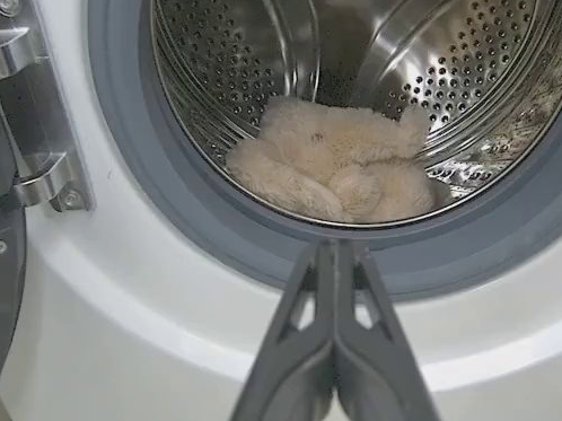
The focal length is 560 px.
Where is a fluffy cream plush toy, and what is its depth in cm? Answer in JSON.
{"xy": [328, 166], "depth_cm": 51.4}
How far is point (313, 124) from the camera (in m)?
0.521
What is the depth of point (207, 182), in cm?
43.0
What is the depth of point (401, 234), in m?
0.475
